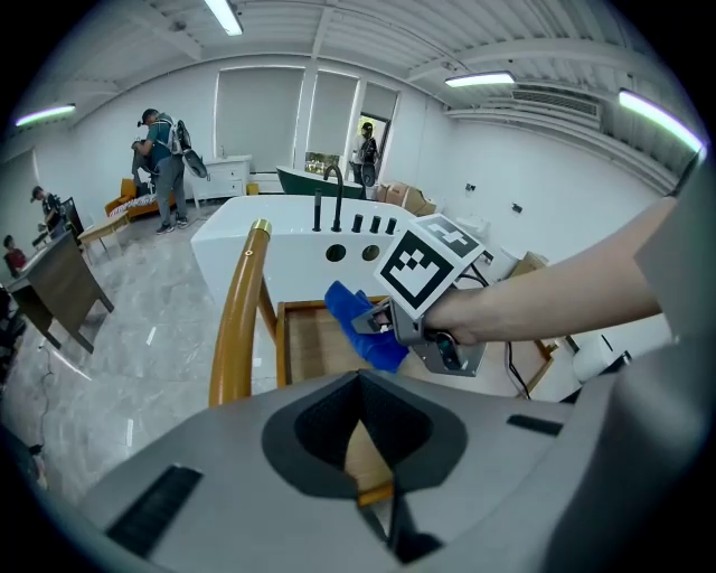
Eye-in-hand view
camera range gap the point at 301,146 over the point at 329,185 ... 0.6m
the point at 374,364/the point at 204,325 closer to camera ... The point at 374,364
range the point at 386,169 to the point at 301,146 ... 1.8m
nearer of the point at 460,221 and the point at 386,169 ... The point at 460,221
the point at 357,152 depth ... 2.8m
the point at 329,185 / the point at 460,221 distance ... 2.3m
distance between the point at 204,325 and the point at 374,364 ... 1.2m
